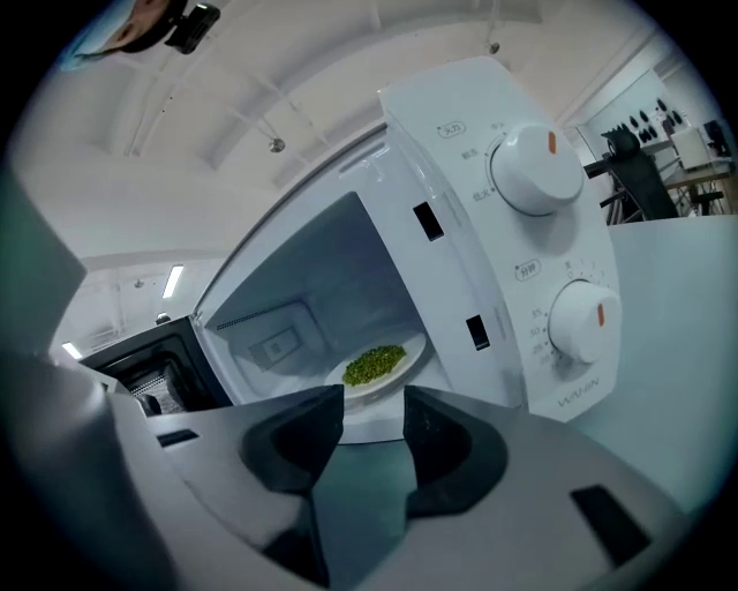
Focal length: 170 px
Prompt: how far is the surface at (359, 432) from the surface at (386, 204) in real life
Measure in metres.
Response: about 0.209 metres

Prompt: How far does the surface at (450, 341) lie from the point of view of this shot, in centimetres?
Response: about 11.1 centimetres

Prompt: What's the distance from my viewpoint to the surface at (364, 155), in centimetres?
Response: about 9.9 centimetres

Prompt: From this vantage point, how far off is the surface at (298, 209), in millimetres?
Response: about 119 millimetres

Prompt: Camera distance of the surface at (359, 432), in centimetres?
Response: about 15.7 centimetres

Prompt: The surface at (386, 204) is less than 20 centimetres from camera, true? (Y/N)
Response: Y

